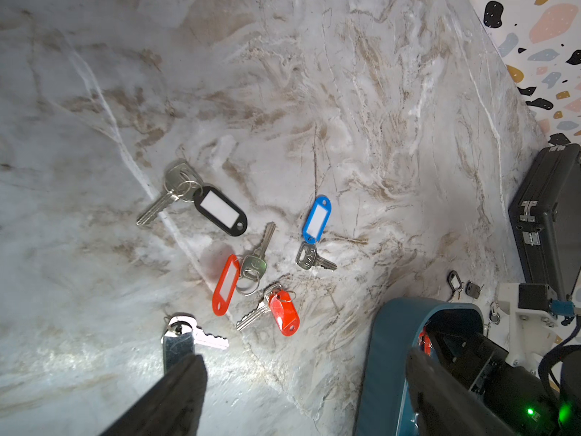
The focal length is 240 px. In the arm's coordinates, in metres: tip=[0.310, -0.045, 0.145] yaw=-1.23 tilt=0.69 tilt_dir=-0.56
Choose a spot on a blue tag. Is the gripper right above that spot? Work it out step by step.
Blue tag: at (319, 217)
Spot straight below the gripper: (228, 288)
Gap right in the picture ≈ 0.096 m
Gap up in the picture ≈ 0.049 m
Picture right, in the arm's axes = (cos(yaw), sin(yaw)) = (cos(-1.23), sin(-1.23)) = (0.334, -0.942)
Picture up, in the arm's axes = (-sin(yaw), cos(yaw)) = (0.942, 0.334)
Move = gap right * picture right + gap up * picture up = 0.096 * (0.334, -0.942) + 0.049 * (0.942, 0.334) = (0.078, -0.074) m
New position = tip + move = (0.310, -0.045) + (0.078, -0.074) = (0.388, -0.119) m
Length of the move = sqrt(0.078^2 + (-0.074)^2) = 0.108 m
Lined up (within 0.02 m)? 0.108 >= 0.02, so no
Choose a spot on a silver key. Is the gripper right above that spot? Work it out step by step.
Silver key: at (309, 259)
Spot straight below the gripper: (228, 288)
Gap right in the picture ≈ 0.086 m
Gap up in the picture ≈ 0.009 m
Picture right, in the arm's axes = (cos(yaw), sin(yaw)) = (cos(-1.23), sin(-1.23)) = (0.334, -0.942)
Picture up, in the arm's axes = (-sin(yaw), cos(yaw)) = (0.942, 0.334)
Move = gap right * picture right + gap up * picture up = 0.086 * (0.334, -0.942) + 0.009 * (0.942, 0.334) = (0.037, -0.078) m
New position = tip + move = (0.310, -0.045) + (0.037, -0.078) = (0.347, -0.123) m
Length of the move = sqrt(0.037^2 + (-0.078)^2) = 0.086 m
Lined up (within 0.02 m)? 0.086 >= 0.02, so no
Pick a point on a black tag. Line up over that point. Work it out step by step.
Black tag: at (214, 205)
Spot straight below the gripper: (228, 288)
Gap right in the picture ≈ -0.005 m
Gap up in the picture ≈ 0.060 m
Picture right, in the arm's axes = (cos(yaw), sin(yaw)) = (cos(-1.23), sin(-1.23)) = (0.334, -0.942)
Picture up, in the arm's axes = (-sin(yaw), cos(yaw)) = (0.942, 0.334)
Move = gap right * picture right + gap up * picture up = -0.005 * (0.334, -0.942) + 0.060 * (0.942, 0.334) = (0.055, 0.025) m
New position = tip + move = (0.310, -0.045) + (0.055, 0.025) = (0.365, -0.020) m
Length of the move = sqrt(0.055^2 + 0.025^2) = 0.060 m
Lined up before the move (within 0.02 m)? 0.060 >= 0.02, so no
